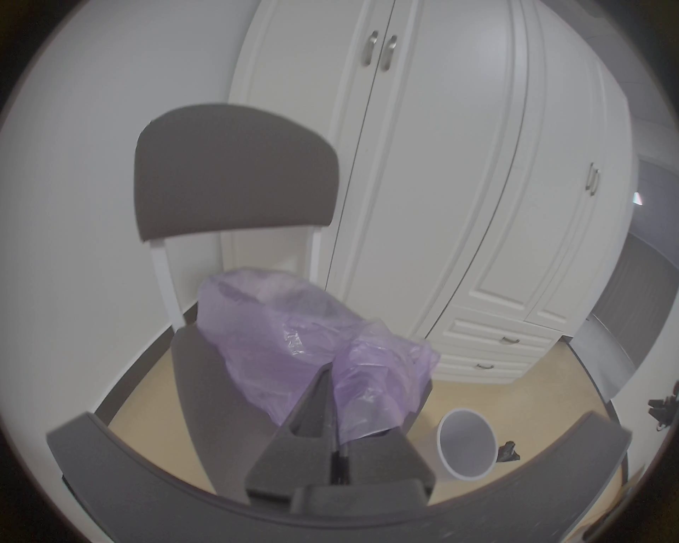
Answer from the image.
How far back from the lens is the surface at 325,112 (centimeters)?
35.4 cm

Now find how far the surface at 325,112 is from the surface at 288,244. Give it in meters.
0.369 m

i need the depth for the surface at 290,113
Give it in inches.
14.3 in

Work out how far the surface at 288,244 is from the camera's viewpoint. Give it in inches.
20.9 in

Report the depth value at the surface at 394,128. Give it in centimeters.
35.0 cm

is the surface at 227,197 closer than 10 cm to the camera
nope

